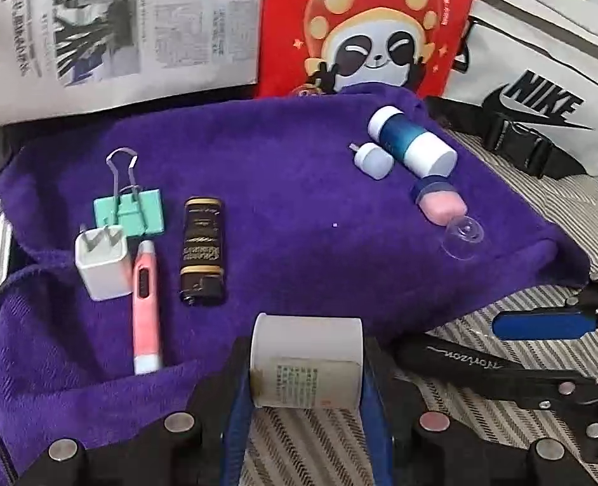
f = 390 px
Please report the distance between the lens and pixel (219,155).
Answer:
I'd estimate 28.9cm.
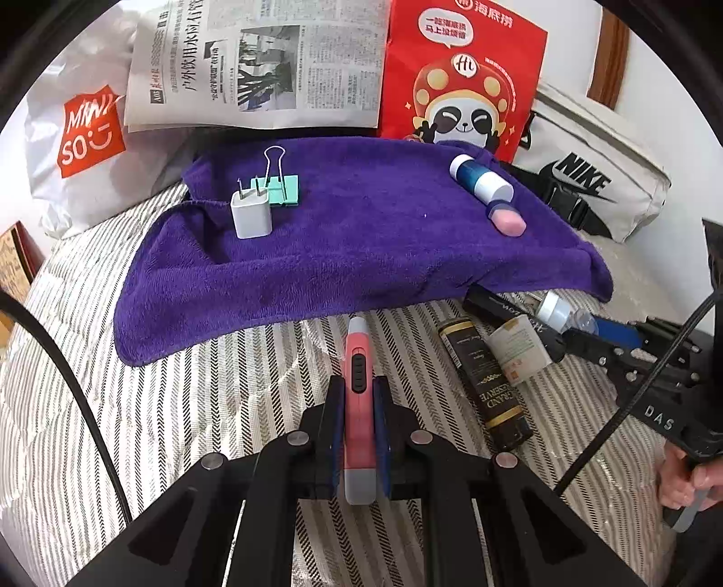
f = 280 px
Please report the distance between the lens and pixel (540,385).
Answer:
I'd estimate 13.7cm.
